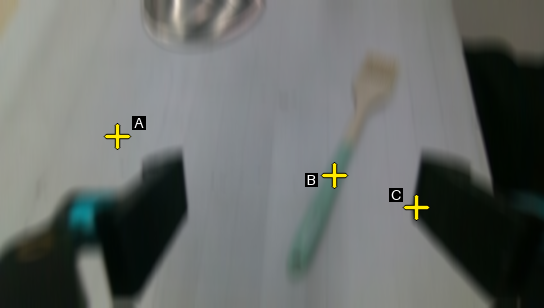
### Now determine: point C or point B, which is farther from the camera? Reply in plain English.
Point B is the more distant one.

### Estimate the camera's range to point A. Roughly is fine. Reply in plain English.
That's 26 centimeters.

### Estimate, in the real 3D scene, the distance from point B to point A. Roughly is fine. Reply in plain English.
Somewhere around 20 centimeters.

